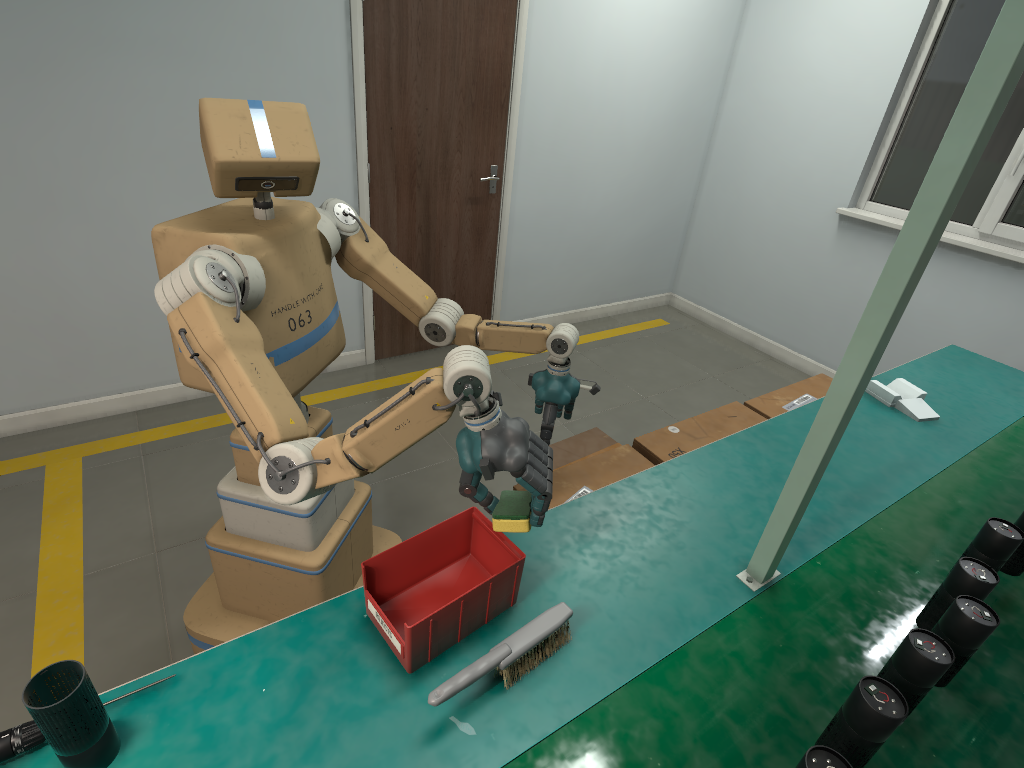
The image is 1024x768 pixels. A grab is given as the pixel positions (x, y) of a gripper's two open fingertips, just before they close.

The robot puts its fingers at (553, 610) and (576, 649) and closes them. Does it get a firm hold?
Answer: No

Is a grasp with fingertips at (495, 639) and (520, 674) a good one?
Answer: Yes

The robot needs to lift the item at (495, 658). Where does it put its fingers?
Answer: [[512, 630], [517, 675]]

